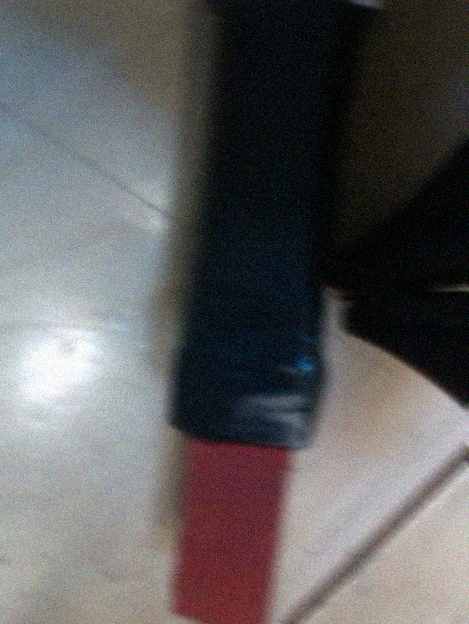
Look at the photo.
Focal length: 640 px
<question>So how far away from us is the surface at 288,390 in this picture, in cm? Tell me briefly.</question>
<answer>Somewhere near 10.5 cm.</answer>
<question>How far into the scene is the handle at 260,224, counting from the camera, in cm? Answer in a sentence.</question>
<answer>It's 9.7 cm away.</answer>
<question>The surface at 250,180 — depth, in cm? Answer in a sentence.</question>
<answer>It's roughly 9.5 cm from the lens.</answer>
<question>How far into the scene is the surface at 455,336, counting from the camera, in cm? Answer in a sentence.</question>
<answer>It's 7.3 cm away.</answer>
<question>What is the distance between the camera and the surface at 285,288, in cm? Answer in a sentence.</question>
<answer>I'd say 10.0 cm.</answer>
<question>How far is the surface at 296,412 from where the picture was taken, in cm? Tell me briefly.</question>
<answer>10.7 cm.</answer>
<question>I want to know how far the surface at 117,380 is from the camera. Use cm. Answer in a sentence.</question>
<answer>That's 12.9 cm.</answer>
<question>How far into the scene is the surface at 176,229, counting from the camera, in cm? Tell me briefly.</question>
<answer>About 11.7 cm from the camera.</answer>
